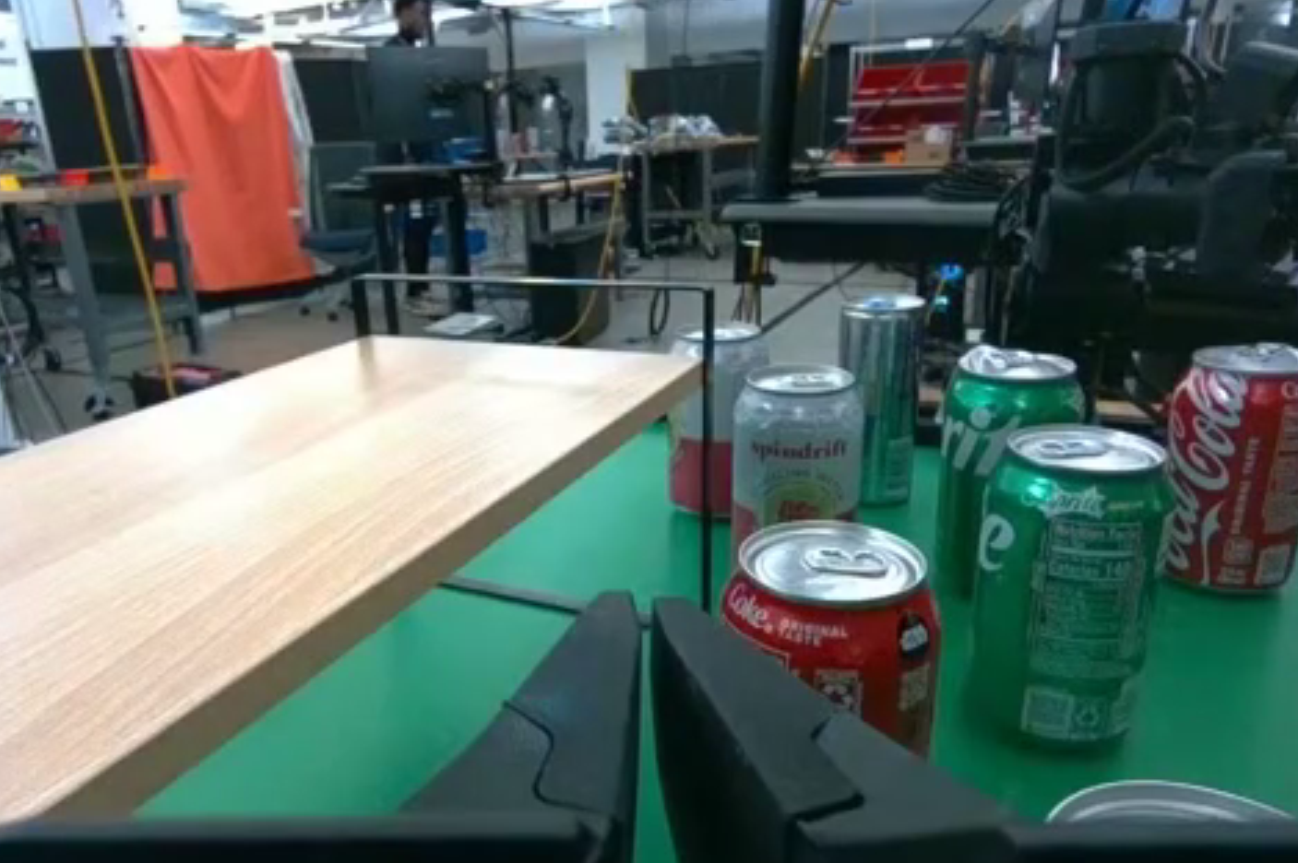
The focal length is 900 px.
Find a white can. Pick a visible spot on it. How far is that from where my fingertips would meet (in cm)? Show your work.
Where the fingertips would meet: at (644, 632), depth ≈ 11.0 cm
White can: at (795, 416), depth ≈ 43.7 cm
Forward = object depth − fingertip depth = 43.7 − 11.0 = 32.7 cm
Right of the fingertips ≈ 10.4 cm
Down from the fingertips ≈ -4.8 cm
Distance = √(forward² + right² + down²) = √(32.7² + 10.4² + (-4.8)²) = 34.6 cm
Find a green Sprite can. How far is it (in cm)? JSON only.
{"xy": [1080, 496], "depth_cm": 32.3}
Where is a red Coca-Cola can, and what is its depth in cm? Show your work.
Position in the image: (1252, 394)
Opposite edges: (1242, 591), (1251, 345)
Size in pixels = √((1251 − 1242)² + (591 − 345)²) = 246 px
Actual size ≈ 12.6 cm
Depth = focal length × actual size / size in pixels = 900 × 12.6 / 246 = 46.1 cm
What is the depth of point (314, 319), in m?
5.041
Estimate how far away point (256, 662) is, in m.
0.184
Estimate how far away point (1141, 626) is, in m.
0.338
